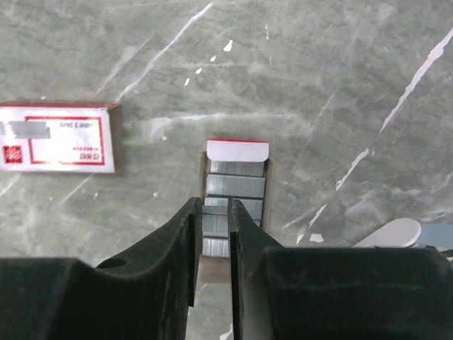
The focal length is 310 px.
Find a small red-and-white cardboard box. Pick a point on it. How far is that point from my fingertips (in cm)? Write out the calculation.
Where the fingertips would meet: at (215, 205), depth: about 14.9 cm
Small red-and-white cardboard box: at (49, 137), depth: about 17.1 cm
Ahead = object depth - fingertip depth = 17.1 - 14.9 = 2.2 cm
Right of the fingertips: about -9.2 cm
Down from the fingertips: about -3.5 cm
Total distance = sqrt(ahead^2 + right^2 + down^2) = sqrt(2.2^2 + (-9.2)^2 + (-3.5)^2) = 10.1 cm
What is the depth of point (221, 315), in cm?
21.4
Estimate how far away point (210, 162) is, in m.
0.184
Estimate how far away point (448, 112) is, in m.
0.179
